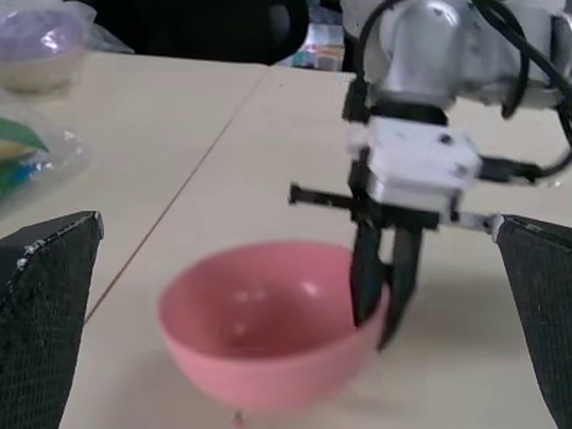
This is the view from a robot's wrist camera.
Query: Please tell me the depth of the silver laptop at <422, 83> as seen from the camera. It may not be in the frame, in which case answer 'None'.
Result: None
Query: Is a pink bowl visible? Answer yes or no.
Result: yes
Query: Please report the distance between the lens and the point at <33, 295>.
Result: 7.1cm
